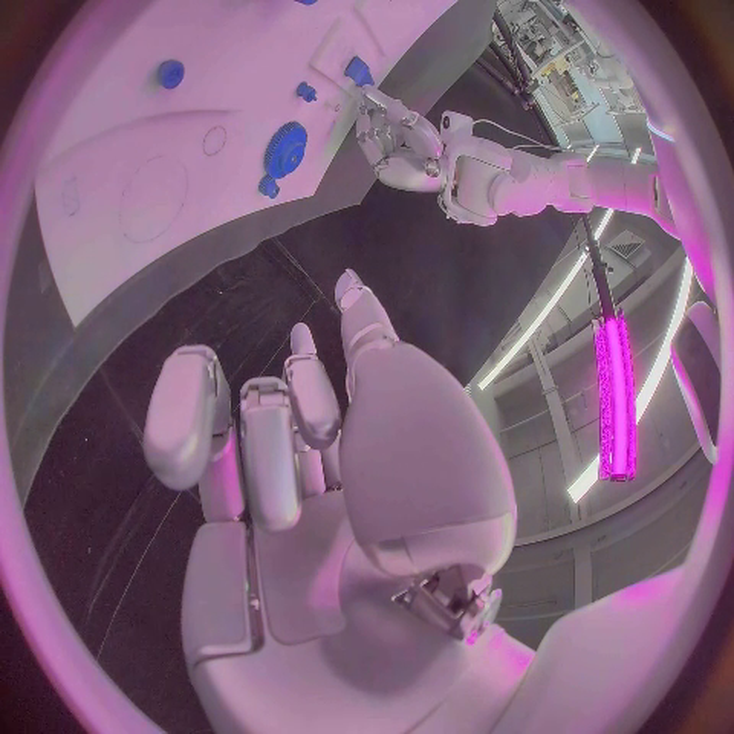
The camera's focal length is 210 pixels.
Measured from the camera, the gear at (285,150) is 6.9 inches away.
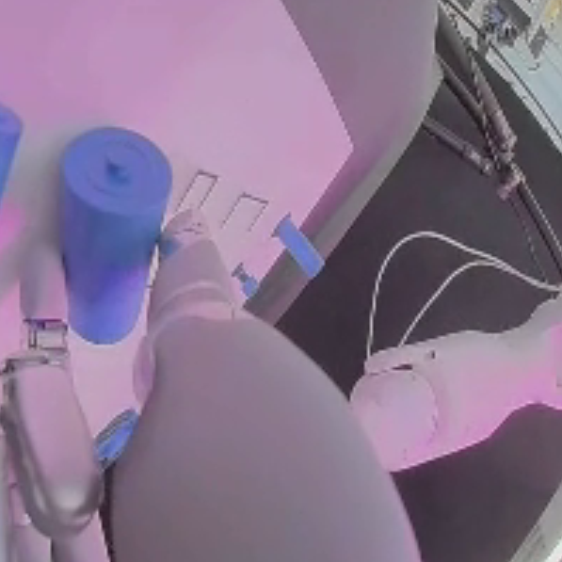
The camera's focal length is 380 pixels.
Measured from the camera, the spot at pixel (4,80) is 2.8 inches away.
